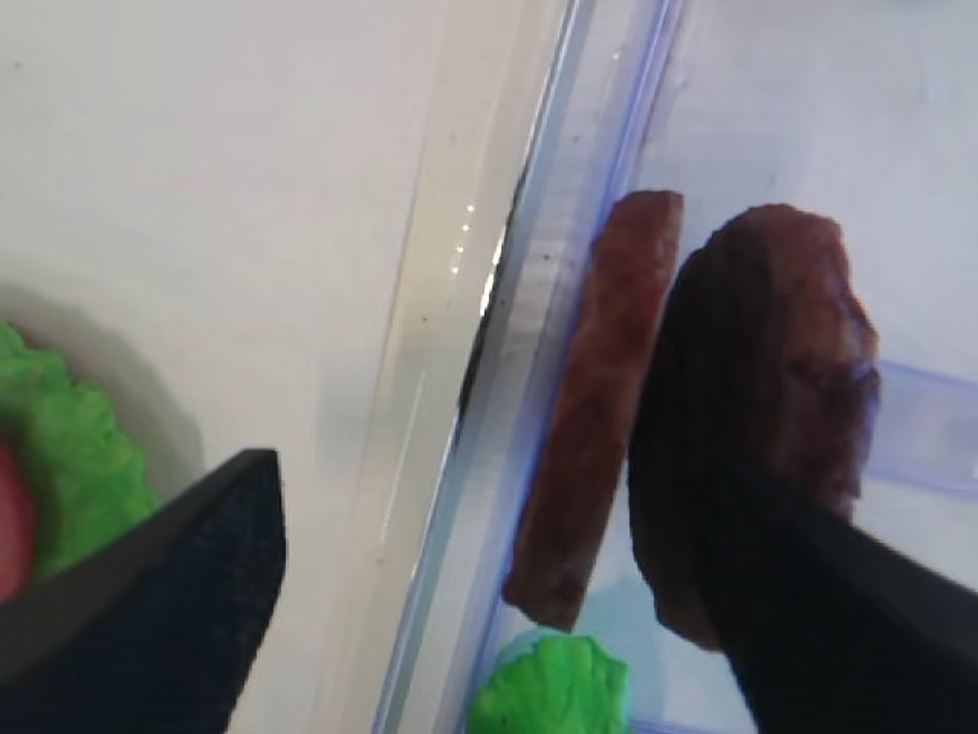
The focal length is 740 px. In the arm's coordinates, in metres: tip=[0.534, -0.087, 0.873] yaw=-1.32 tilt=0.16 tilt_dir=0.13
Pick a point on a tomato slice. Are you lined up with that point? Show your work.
Tomato slice: pixel (19, 513)
Going straight down, the gripper lands at: (483, 362)
Error right in the picture ≈ -0.113 m
Error up in the picture ≈ -0.029 m
Picture right, in the arm's axes = (cos(yaw), sin(yaw)) = (cos(-1.32), sin(-1.32)) = (0.248, -0.969)
Picture up, in the arm's axes = (-sin(yaw), cos(yaw)) = (0.969, 0.248)
Move = error right * picture right + error up * picture up = -0.113 * (0.248, -0.969) + (-0.029) * (0.969, 0.248) = (-0.056, 0.102) m
Target = tip + move = (0.534, -0.087) + (-0.056, 0.102) = (0.478, 0.015) m
Distance to move = sqrt((-0.056)^2 + 0.102^2) = 0.116 m
Lined up (within 0.02 m)? 0.116 >= 0.02, so no
